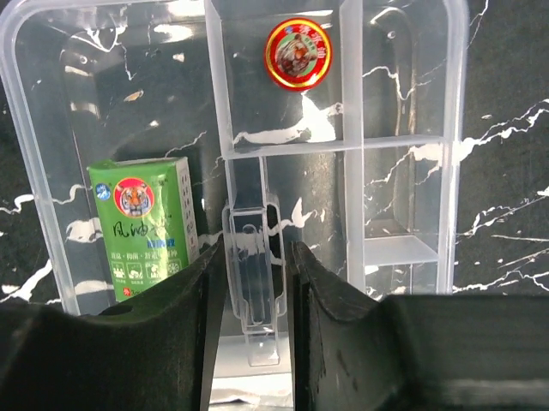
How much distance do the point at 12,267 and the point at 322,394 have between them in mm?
158

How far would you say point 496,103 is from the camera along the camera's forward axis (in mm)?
142

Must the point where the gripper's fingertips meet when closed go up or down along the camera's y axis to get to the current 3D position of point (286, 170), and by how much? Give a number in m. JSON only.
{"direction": "up", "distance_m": 0.033}

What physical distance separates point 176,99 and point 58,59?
0.158 feet

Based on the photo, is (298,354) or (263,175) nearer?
(298,354)

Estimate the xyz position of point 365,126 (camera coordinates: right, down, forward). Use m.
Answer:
(0.038, -0.035, 0.142)

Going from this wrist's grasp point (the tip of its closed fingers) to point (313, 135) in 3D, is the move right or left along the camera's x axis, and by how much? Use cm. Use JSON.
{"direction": "right", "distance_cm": 2.4}

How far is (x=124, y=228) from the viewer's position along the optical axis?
12.5 centimetres

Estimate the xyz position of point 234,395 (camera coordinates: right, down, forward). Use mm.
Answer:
(-19, 88, 157)

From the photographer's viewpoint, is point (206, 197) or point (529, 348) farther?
point (206, 197)

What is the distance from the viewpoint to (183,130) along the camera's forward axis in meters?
0.14

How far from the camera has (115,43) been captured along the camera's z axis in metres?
0.13

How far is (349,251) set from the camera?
153 mm

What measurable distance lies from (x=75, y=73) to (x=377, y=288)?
0.530 ft

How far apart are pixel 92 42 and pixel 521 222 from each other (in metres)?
0.20

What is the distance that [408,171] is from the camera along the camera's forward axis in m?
0.15

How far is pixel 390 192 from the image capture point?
0.492ft

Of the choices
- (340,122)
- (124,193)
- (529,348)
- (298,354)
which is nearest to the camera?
(529,348)

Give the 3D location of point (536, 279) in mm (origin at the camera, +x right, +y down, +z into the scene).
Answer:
(128, 35, 163)

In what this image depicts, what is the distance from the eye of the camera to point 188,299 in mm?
81

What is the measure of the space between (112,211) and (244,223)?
0.05 meters

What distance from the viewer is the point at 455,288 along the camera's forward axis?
163 mm

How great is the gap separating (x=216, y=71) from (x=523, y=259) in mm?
164

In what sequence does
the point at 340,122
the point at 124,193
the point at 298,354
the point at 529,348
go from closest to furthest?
the point at 529,348
the point at 298,354
the point at 124,193
the point at 340,122

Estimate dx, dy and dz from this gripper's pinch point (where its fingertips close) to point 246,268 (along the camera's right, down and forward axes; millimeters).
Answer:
(-4, 8, -11)

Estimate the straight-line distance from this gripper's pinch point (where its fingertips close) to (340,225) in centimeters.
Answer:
3.9

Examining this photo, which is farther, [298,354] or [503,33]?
[503,33]
